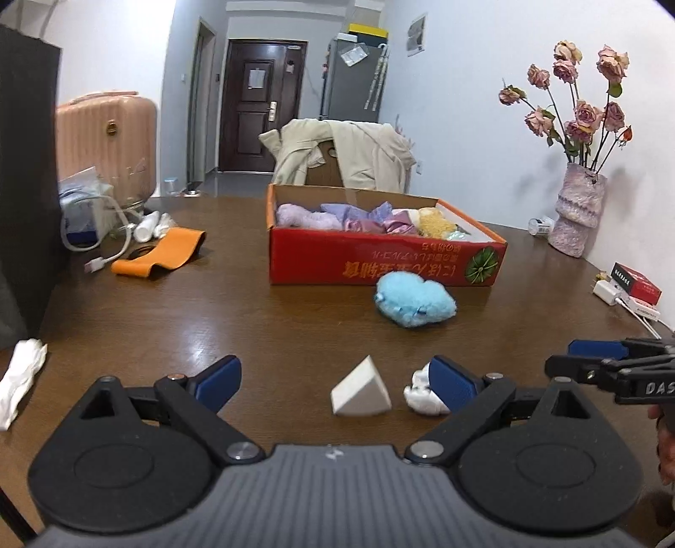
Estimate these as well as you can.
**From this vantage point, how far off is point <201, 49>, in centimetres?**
Close to 284.9 centimetres.

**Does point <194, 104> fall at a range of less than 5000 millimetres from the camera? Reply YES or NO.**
YES

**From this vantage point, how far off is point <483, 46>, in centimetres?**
I'd say 105.6 centimetres.

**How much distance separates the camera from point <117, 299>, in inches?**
Depth: 11.5 inches.

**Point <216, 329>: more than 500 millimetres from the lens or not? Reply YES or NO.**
NO

